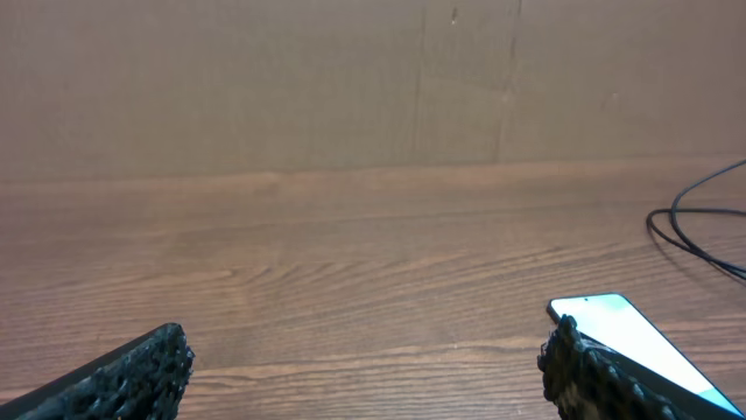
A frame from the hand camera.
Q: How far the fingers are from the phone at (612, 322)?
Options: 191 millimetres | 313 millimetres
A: 313 millimetres
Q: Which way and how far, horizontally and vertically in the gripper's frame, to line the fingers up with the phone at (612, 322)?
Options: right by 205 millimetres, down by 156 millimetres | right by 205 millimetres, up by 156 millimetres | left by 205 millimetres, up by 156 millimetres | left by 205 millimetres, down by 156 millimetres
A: right by 205 millimetres, down by 156 millimetres
